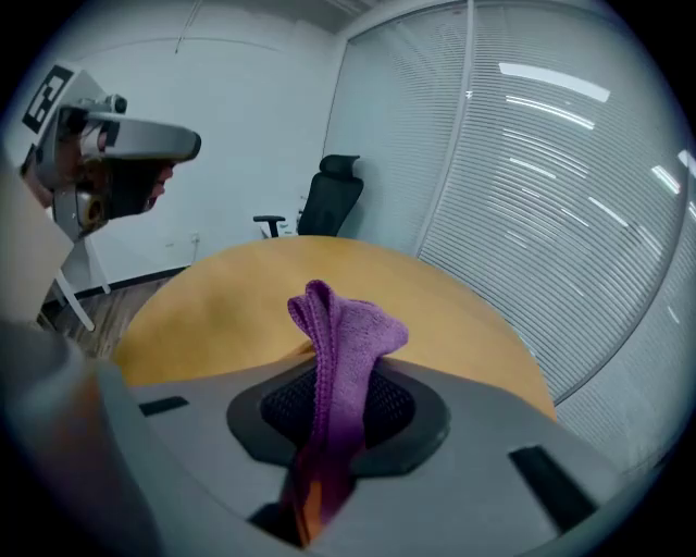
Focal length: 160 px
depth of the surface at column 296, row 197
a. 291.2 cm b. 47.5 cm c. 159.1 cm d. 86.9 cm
c
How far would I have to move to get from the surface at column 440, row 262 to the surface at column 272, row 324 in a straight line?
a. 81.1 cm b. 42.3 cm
a
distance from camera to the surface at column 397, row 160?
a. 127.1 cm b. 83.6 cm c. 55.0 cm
b
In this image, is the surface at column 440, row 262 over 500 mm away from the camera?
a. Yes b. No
a
